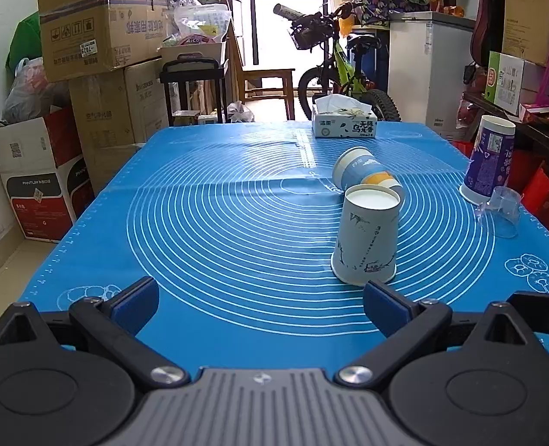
[INFO] range to the bicycle at pixel column 345, row 64: 51 inches
[INFO] depth to the white cabinet at pixel column 431, row 64: 50 inches
[INFO] the tissue box at pixel column 345, row 121 range from camera: 25 inches
[INFO] the blue mat at pixel column 220, row 224 / the tissue box at pixel column 345, row 121 distance: 15 inches
[INFO] Euclidean distance the bicycle at pixel column 345, row 64 to the tall purple cup at pixel column 487, row 157: 44 inches
[INFO] spatial distance the white cabinet at pixel column 431, row 64 to the point at column 158, row 113: 49 inches
